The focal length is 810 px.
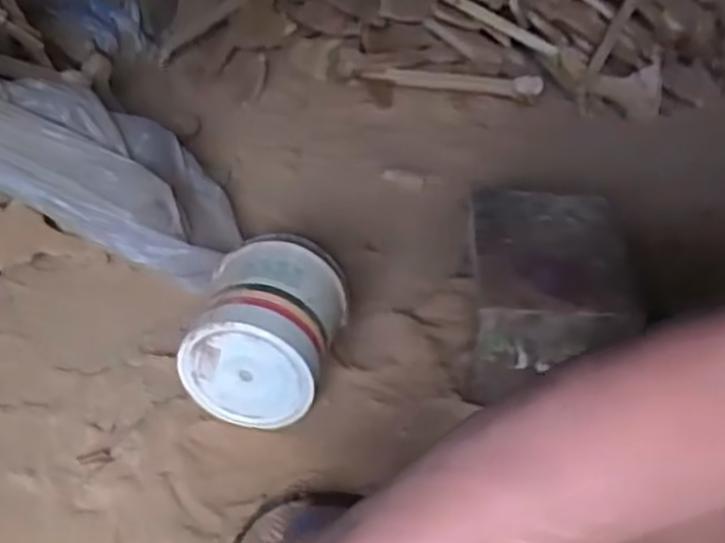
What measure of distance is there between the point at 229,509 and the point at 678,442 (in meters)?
0.689

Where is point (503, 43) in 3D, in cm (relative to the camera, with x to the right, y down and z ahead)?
(29.5, -48.4, 181.3)

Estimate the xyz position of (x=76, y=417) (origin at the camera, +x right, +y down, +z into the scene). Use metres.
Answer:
(-0.373, 0.190, 1.008)

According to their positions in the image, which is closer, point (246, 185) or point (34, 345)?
point (34, 345)

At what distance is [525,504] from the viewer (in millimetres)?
326

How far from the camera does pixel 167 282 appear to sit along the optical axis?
124.0 cm

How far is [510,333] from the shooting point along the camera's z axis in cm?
105.0

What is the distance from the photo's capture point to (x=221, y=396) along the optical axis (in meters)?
1.020

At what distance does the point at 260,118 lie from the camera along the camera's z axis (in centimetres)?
174.4

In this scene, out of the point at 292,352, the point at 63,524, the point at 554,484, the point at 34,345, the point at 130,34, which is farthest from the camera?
the point at 130,34

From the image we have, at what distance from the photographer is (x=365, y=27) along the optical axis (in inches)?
69.84

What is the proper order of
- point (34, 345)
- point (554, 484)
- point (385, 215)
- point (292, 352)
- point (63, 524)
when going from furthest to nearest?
point (385, 215), point (34, 345), point (292, 352), point (63, 524), point (554, 484)

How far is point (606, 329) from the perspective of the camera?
103.4 cm

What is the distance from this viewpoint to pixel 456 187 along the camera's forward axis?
64.01 inches

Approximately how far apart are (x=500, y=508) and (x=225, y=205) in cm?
115.5

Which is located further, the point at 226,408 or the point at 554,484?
the point at 226,408

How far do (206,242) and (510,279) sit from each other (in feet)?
1.602

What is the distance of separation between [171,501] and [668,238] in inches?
36.98

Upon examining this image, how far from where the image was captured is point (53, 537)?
0.849 meters

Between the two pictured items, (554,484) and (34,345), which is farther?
(34,345)

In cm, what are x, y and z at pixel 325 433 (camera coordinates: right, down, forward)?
(-4.7, 20.5, 101.0)

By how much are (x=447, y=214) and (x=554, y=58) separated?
57.3 centimetres

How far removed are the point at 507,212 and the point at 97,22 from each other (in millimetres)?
1134
